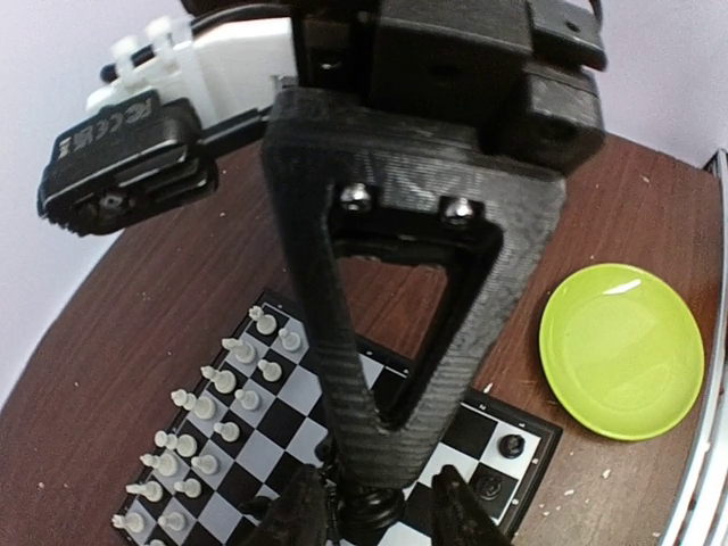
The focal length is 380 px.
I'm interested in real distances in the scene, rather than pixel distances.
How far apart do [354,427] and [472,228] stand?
0.160 feet

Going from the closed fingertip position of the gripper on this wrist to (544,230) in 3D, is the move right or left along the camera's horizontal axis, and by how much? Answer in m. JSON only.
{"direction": "right", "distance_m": 0.034}

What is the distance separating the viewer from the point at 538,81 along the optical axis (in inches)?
2.37

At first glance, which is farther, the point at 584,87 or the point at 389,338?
the point at 389,338

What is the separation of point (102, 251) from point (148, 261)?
0.125 meters

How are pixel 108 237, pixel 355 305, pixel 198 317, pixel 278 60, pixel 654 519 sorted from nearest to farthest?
pixel 278 60
pixel 654 519
pixel 355 305
pixel 198 317
pixel 108 237

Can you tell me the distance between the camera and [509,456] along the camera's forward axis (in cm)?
23.3

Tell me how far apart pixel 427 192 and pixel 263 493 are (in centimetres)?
26.6

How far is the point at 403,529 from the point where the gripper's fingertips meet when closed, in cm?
17.2

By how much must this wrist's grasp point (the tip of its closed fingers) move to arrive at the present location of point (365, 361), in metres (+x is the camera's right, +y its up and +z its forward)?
(-0.008, -0.006, 0.201)

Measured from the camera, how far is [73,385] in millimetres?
354

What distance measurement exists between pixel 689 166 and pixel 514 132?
485 millimetres

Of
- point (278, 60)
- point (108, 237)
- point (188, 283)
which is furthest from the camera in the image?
point (108, 237)

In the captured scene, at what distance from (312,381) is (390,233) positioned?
9.13 inches

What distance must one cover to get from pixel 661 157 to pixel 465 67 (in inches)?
18.71

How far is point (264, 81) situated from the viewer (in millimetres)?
89

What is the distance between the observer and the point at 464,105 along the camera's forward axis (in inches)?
2.69

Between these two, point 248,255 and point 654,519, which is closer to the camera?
point 654,519

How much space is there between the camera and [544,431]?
0.239 meters

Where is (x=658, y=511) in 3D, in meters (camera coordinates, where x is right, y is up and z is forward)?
(0.212, -0.169, 0.198)

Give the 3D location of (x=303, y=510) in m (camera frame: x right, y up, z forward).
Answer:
(-0.015, -0.048, 0.071)

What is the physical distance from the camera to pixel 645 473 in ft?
0.708

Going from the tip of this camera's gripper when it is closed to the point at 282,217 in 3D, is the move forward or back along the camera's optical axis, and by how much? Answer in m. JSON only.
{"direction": "back", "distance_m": 0.021}

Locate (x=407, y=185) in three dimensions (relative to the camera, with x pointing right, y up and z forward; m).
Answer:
(0.006, 0.019, 0.072)

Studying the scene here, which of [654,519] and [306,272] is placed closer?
[306,272]

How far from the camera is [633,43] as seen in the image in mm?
322

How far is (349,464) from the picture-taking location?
7.8 cm
